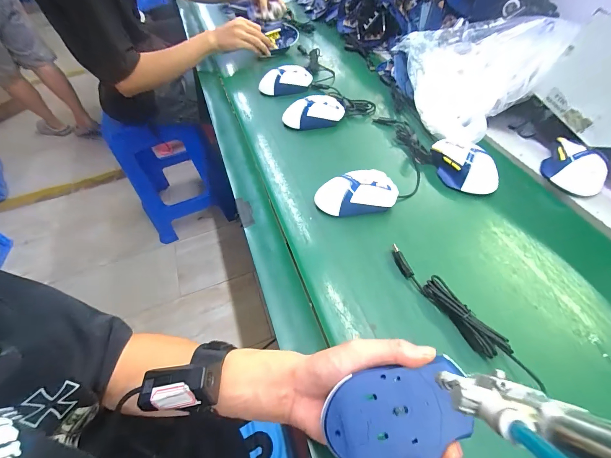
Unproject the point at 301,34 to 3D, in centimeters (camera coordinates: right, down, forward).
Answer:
(-1.4, -67.9, 100.8)

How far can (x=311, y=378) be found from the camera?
9.92 inches

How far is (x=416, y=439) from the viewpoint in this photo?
21.5 cm

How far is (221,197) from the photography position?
1.449m

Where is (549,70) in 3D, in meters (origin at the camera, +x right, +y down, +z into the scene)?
(0.397, -0.257, 0.471)

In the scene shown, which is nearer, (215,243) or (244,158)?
(244,158)

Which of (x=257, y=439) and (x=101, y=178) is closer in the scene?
(x=257, y=439)

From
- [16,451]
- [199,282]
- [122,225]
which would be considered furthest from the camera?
[122,225]

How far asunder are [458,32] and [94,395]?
0.864 meters

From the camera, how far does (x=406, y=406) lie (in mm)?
222

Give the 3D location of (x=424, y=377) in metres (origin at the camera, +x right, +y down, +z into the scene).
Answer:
(0.093, 0.117, 0.227)

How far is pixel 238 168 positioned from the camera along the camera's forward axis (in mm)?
543

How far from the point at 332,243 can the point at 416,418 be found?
0.240 m

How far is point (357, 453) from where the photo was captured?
214 mm

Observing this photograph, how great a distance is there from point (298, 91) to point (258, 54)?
264mm

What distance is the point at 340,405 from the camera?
0.743ft

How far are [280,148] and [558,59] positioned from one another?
0.494 metres

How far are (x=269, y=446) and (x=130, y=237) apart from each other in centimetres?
157.7

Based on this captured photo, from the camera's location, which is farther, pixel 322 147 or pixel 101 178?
pixel 101 178

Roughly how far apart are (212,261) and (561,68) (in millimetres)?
1324

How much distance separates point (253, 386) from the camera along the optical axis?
0.888ft

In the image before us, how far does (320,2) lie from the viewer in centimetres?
110.2

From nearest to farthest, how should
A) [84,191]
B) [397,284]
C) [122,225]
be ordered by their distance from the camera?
1. [397,284]
2. [122,225]
3. [84,191]
